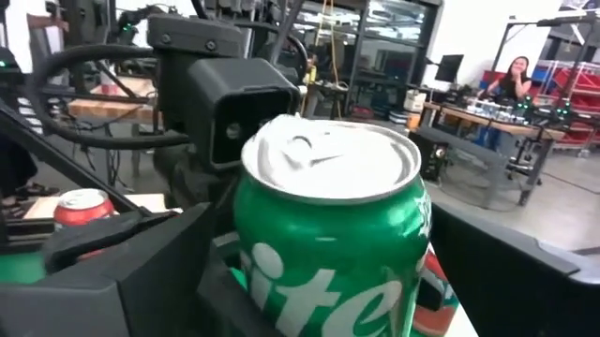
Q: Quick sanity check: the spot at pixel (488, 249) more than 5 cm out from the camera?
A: yes
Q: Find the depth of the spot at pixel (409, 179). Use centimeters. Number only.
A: 9
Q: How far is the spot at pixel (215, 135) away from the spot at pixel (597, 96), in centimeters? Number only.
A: 614
